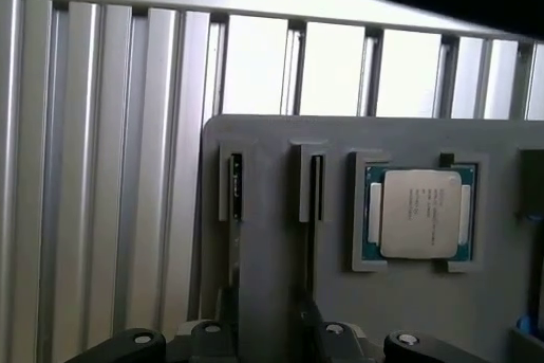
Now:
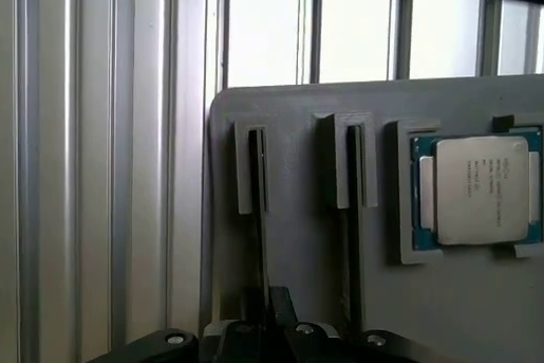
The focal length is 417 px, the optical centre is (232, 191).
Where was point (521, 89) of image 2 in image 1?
[464, 131]
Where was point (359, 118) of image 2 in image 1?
[322, 149]
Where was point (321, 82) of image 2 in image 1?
[300, 112]
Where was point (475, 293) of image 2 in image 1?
[415, 298]
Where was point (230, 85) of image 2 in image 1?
[223, 110]
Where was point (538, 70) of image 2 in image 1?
[483, 114]
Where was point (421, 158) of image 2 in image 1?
[372, 184]
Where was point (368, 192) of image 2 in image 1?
[324, 211]
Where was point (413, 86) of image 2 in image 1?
[374, 122]
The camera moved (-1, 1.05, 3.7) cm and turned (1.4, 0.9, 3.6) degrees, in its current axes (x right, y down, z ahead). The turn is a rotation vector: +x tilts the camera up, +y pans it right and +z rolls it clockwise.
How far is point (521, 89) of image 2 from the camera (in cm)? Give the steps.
Match in image 1: (464, 131)
Lens distortion: small
Corrected for the turn = (464, 131) rotated by (-1.4, -0.9, -3.6) degrees = (451, 128)
Disparity in x = 451 - 521 = -70 px
Pixels from centre = 451 - 232 = 219 px
Depth = (focal length · move right - pixels from centre · move ahead) / disparity = (417 · (-1) - 219 · 3.7) / (-70) = (-417 - 810.3) / (-70) = -1227.3 / (-70) = 17.5 cm
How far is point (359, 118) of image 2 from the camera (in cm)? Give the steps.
Match in image 1: (322, 149)
Lens distortion: small
Corrected for the turn = (322, 149) rotated by (-1.4, -0.9, -3.6) degrees = (312, 154)
Disparity in x = 312 - 359 = -47 px
Pixels from centre = 312 - 232 = 80 px
Depth = (focal length · move right - pixels from centre · move ahead) / disparity = (417 · (-1) - 80 · 3.7) / (-47) = (-417 - 296) / (-47) = -713 / (-47) = 15.2 cm
